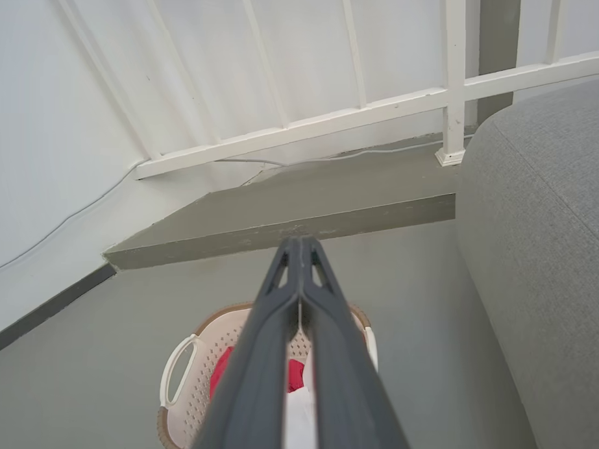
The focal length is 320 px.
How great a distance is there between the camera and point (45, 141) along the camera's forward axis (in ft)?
2.39

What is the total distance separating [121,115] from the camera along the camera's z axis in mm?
809

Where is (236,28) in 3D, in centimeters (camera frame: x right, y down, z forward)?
(-17.5, -55.0, 86.9)

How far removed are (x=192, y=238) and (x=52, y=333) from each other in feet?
1.45

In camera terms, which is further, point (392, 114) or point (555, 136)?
point (392, 114)

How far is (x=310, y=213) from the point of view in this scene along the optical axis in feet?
2.57

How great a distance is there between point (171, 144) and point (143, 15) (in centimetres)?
32.8

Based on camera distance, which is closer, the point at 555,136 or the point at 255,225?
the point at 555,136

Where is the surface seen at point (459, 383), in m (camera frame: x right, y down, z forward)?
(0.229, 0.227, 0.457)

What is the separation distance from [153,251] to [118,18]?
0.60 m

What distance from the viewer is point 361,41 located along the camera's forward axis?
863 mm

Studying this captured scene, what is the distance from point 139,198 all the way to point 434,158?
0.83m

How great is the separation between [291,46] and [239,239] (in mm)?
566

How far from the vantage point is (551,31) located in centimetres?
61.9

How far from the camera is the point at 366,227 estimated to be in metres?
0.76

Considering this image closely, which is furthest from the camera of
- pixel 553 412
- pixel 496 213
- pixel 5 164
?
pixel 5 164

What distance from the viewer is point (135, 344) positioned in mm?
692

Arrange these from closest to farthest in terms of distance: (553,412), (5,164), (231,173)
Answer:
(553,412)
(5,164)
(231,173)

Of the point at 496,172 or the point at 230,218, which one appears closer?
the point at 496,172

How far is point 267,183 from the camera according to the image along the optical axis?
3.229 ft

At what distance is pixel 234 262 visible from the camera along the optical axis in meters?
0.82

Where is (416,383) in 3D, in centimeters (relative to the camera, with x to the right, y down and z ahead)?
(17.3, 23.5, 47.1)

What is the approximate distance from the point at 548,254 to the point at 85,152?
0.94 m
